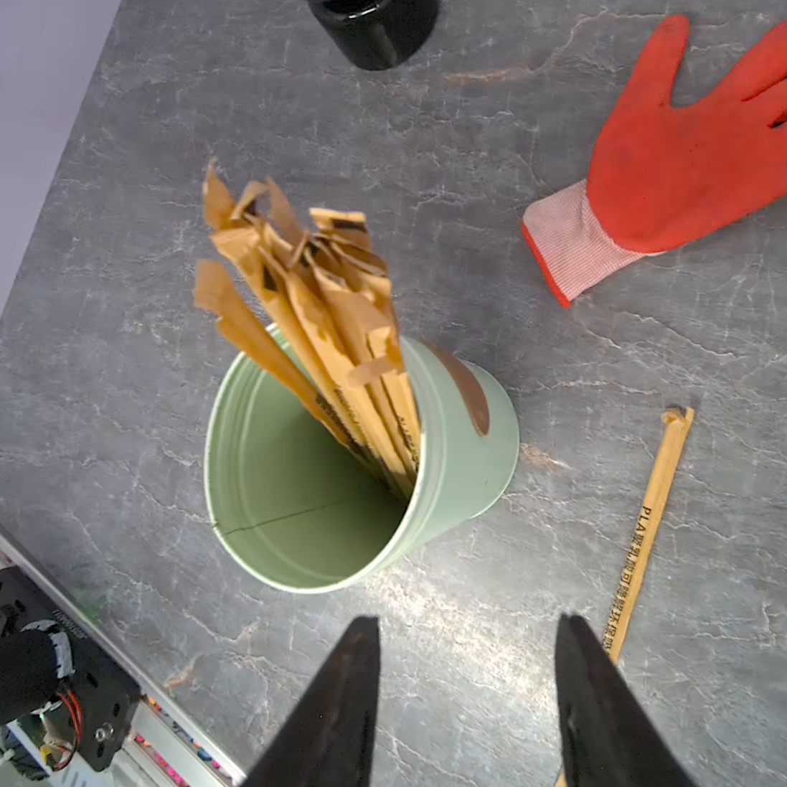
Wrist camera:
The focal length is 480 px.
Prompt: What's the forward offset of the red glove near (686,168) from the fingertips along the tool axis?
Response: That'd be 0.255 m.

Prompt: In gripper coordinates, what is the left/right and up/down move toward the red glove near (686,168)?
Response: You'd move 0.134 m right and 0.061 m up.

